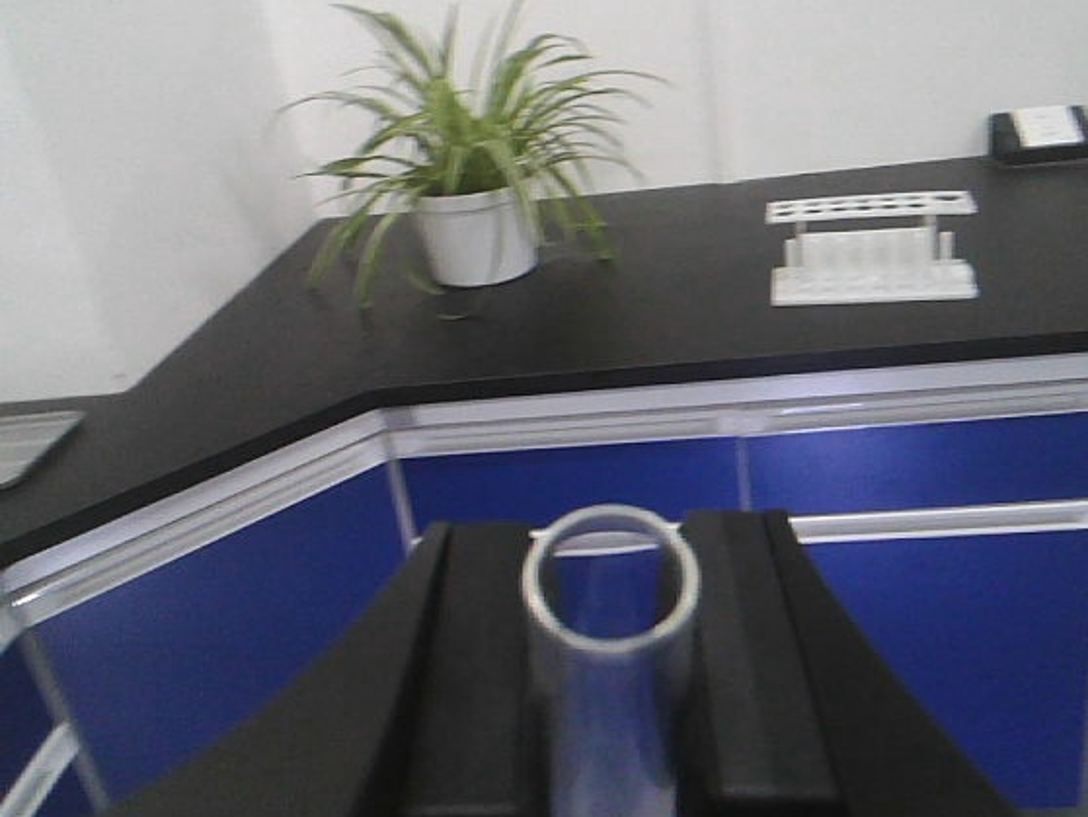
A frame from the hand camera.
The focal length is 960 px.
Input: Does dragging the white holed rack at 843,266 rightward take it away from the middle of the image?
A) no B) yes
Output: B)
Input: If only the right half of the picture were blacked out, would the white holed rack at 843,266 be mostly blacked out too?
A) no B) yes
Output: B)
